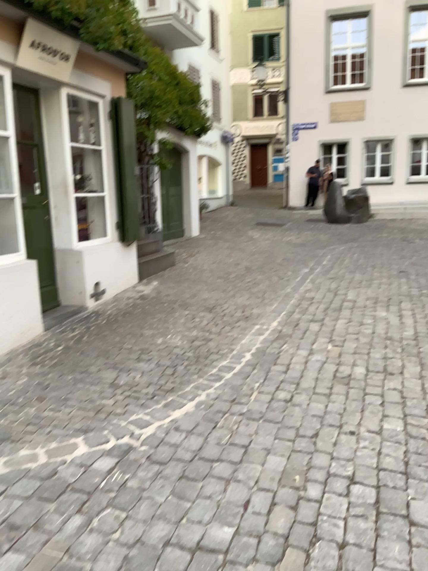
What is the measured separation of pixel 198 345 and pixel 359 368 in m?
1.36

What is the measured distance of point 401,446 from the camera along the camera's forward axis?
101 inches

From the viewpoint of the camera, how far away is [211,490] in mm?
2262

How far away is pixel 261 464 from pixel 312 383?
1.07m

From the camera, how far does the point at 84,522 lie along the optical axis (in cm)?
207

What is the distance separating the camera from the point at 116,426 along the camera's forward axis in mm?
2846

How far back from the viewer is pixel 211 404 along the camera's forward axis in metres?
3.12

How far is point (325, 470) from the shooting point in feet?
7.81

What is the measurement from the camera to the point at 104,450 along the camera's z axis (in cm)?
259

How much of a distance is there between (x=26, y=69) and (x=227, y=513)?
13.1 ft

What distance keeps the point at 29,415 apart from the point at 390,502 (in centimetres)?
213

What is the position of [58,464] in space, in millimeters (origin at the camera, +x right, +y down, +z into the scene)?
(-812, 931, 2480)

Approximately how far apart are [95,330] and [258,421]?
2240 millimetres

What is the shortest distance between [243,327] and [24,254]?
223cm

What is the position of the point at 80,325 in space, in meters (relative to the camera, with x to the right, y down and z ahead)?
(-1.32, 0.41, 4.70)

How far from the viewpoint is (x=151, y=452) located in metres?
2.57

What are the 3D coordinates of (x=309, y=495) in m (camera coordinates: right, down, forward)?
(0.44, 0.97, 2.20)

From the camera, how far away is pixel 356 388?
3311 mm
